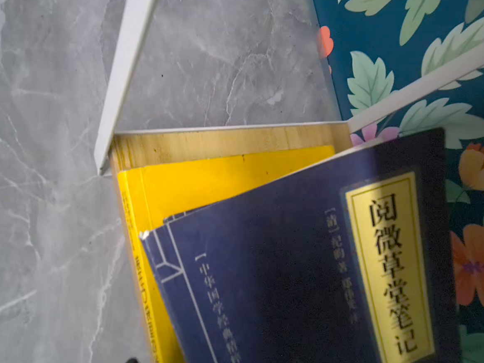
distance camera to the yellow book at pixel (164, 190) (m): 0.137
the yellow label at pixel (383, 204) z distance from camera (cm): 13.0
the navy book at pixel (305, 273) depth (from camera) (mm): 123
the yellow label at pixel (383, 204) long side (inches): 3.5
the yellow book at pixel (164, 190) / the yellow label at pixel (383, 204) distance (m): 0.102
